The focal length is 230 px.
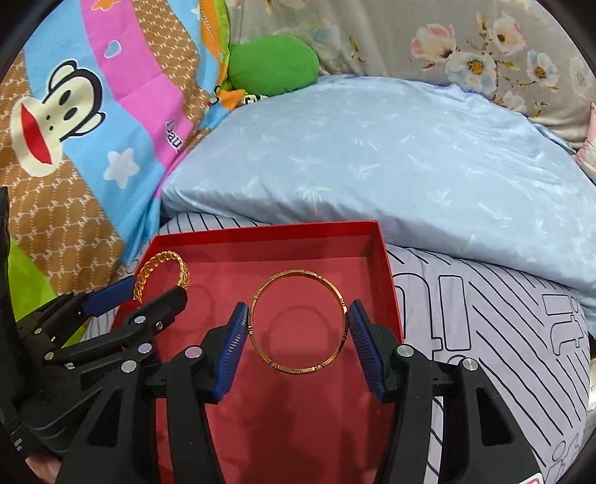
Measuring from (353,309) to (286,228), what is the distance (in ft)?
0.393

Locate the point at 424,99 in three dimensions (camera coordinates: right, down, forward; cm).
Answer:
(37.7, -45.7, 50.9)

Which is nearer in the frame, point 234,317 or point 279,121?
point 234,317

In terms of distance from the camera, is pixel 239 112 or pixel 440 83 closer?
pixel 239 112

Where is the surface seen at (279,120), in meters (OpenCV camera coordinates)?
(-0.042, -0.280, 0.441)

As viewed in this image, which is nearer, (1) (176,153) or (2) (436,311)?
(2) (436,311)

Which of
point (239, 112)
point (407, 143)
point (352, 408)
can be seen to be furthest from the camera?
point (239, 112)

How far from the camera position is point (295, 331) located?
7.41 inches

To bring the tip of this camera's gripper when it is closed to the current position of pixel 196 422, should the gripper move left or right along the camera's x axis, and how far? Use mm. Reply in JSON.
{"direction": "left", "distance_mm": 28}

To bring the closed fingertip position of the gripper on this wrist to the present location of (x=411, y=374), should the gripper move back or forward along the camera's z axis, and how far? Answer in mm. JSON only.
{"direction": "back", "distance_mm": 69}

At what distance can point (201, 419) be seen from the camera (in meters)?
0.046

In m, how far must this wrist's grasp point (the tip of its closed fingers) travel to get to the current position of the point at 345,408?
0.087

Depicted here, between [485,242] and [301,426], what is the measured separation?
0.797 ft

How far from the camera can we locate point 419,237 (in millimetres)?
214

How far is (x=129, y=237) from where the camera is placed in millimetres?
288

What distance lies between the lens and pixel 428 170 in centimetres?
26.2

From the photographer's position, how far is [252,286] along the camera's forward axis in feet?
0.733

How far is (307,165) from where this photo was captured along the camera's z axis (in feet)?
0.960

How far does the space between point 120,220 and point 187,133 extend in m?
0.227

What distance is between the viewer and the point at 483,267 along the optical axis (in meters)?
0.191

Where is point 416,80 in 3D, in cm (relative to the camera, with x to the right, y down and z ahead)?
(45.5, -65.7, 62.5)

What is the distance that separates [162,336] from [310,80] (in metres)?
0.889

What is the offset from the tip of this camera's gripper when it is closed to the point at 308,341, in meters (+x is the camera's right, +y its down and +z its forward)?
(0.007, 0.038, 0.052)

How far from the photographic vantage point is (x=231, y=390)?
15.9 centimetres

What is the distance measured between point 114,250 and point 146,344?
28.3 cm

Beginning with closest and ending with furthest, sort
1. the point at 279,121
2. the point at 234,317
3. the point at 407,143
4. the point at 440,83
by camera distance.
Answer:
the point at 234,317 < the point at 407,143 < the point at 279,121 < the point at 440,83

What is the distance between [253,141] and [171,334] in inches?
13.20
